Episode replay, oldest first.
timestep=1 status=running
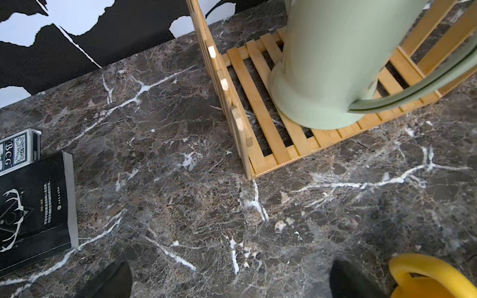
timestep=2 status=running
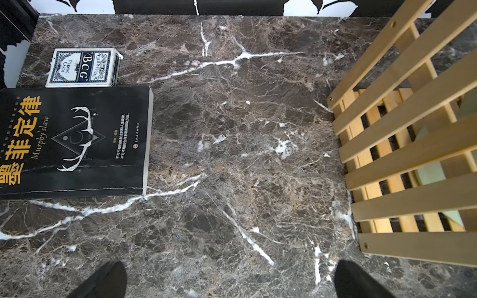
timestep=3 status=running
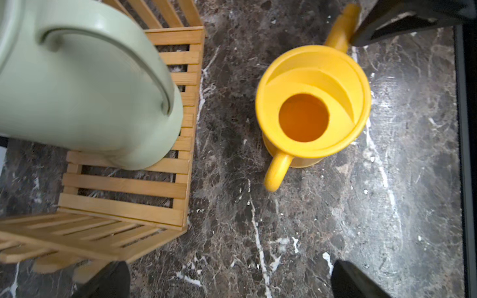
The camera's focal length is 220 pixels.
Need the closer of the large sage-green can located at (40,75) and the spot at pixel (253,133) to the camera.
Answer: large sage-green can located at (40,75)
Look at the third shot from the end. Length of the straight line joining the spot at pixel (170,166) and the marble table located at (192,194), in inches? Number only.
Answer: 2.3
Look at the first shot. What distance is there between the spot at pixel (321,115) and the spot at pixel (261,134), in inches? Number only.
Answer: 3.6
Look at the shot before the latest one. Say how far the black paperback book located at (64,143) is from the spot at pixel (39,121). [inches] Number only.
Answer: 2.0
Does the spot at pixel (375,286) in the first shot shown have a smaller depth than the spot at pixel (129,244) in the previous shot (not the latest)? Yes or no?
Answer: yes
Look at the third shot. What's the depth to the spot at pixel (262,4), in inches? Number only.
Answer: 13.6
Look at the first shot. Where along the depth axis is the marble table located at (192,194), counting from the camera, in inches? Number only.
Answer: 12.6
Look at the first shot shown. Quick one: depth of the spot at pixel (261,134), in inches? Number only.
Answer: 13.4
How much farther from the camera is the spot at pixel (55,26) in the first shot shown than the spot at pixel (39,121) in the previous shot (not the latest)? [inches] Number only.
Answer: 2.2
